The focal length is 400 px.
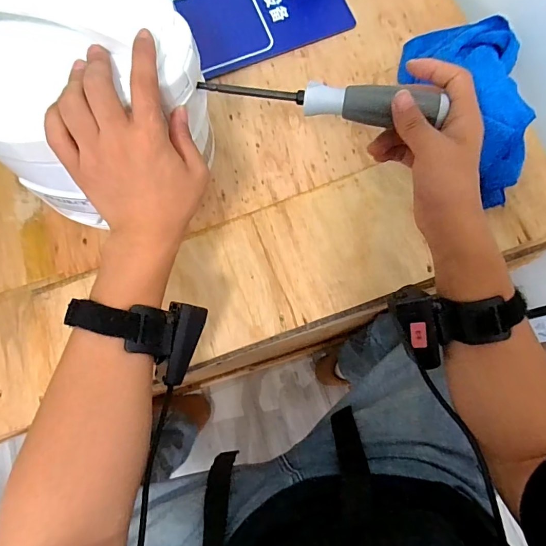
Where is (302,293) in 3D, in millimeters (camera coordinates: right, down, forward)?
(33, 23, 443)

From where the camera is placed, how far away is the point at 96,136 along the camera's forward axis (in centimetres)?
27.9

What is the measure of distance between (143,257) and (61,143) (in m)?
0.10

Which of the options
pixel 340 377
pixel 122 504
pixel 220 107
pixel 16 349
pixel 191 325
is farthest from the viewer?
pixel 340 377

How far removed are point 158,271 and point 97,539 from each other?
0.580 feet

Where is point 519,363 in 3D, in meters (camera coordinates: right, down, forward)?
(0.189, 0.070, 0.303)

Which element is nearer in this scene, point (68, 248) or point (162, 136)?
point (162, 136)

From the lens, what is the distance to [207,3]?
0.55m

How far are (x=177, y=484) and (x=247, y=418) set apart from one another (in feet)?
1.60

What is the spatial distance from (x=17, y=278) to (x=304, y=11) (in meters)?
0.50

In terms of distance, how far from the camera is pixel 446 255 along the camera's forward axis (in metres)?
0.31

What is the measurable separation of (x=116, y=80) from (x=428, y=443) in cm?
50.3

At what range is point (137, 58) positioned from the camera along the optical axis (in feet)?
0.92

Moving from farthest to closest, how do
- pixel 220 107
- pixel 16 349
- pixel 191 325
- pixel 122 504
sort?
pixel 220 107, pixel 16 349, pixel 191 325, pixel 122 504

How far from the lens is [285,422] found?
98.1 centimetres

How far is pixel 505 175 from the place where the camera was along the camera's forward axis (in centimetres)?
41.5

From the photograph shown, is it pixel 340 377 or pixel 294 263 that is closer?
pixel 294 263

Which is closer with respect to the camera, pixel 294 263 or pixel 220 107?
pixel 294 263

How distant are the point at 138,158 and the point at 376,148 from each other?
0.638 feet

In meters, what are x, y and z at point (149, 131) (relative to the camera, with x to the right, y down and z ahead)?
(-0.088, -0.101, 0.282)

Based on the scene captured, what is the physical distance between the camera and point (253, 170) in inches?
19.30

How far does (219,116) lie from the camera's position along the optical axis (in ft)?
1.68

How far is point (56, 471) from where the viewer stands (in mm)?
239
